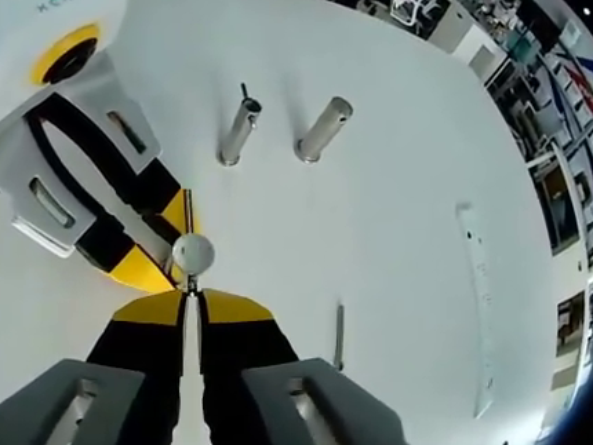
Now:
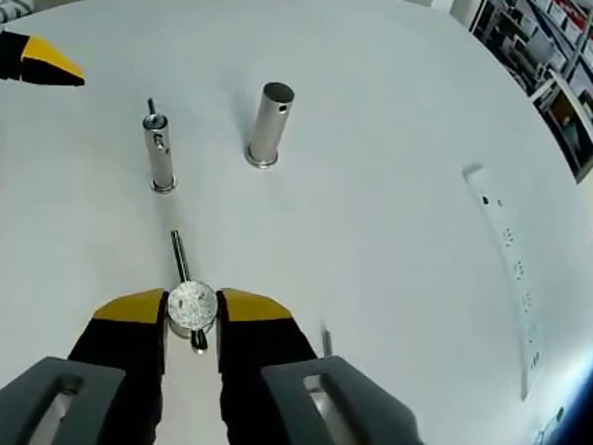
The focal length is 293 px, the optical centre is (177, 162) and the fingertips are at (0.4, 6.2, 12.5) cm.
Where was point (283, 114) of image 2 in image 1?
[341, 124]
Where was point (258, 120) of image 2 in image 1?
[317, 123]
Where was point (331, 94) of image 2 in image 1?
[366, 116]
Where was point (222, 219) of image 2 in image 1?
[270, 199]
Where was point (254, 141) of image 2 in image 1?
[306, 139]
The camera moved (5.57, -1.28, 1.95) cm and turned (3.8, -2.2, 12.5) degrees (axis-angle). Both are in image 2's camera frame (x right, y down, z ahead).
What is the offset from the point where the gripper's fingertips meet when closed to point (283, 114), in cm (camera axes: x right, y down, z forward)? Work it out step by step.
In image 1: (341, 124)
Lens distortion: too large to triangulate
Depth ≈ 17.2 cm
Right of the camera ≈ 6.6 cm
Down from the camera ≈ -3.0 cm
Offset = (right, down, depth) − fingertips = (6.6, -3.0, 17.2) − (0.4, 6.2, 12.5) = (6.2, -9.2, 4.7) cm
Would closing now pinch that exact spot? no
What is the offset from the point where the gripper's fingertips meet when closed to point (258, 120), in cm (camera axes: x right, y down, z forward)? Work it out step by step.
In image 1: (317, 123)
Lens distortion: too large to triangulate
Depth ≈ 18.9 cm
Right of the camera ≈ 5.4 cm
Down from the camera ≈ -2.8 cm
Offset = (right, down, depth) − fingertips = (5.4, -2.8, 18.9) − (0.4, 6.2, 12.5) = (5.0, -9.0, 6.4) cm
Would closing now pinch that exact spot? no
